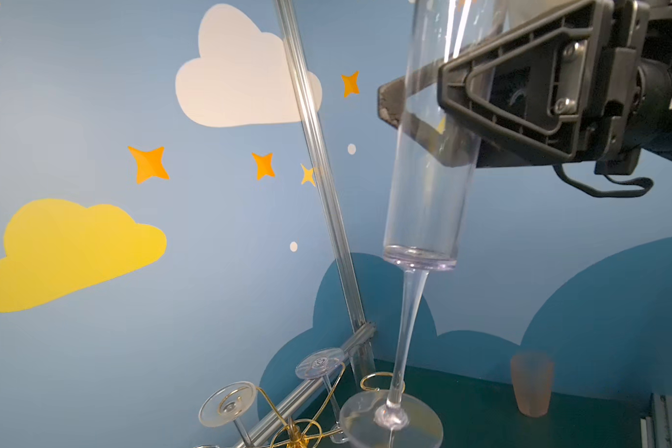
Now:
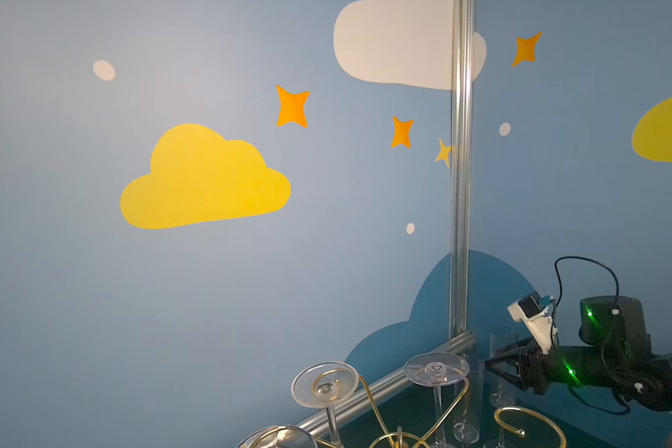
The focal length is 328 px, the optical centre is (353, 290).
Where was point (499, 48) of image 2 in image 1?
[332, 84]
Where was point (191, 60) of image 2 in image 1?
[28, 139]
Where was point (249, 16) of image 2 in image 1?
[84, 89]
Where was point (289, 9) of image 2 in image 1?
[126, 76]
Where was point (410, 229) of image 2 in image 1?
[293, 247]
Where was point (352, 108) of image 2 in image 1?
[211, 153]
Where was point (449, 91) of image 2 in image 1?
[299, 122]
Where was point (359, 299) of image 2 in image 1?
[260, 321]
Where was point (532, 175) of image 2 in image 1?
[381, 182]
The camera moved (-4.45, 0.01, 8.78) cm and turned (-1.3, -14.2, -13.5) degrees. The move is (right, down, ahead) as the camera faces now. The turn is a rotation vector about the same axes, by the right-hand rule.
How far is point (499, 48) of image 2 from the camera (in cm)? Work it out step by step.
Match in image 1: (332, 84)
Lens distortion: small, but non-square pixels can throw off triangulation
Estimated depth ≈ 65.4 cm
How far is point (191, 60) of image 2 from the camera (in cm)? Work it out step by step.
Match in image 1: (28, 139)
Lens distortion: small, but non-square pixels can throw off triangulation
Estimated depth ≈ 43.2 cm
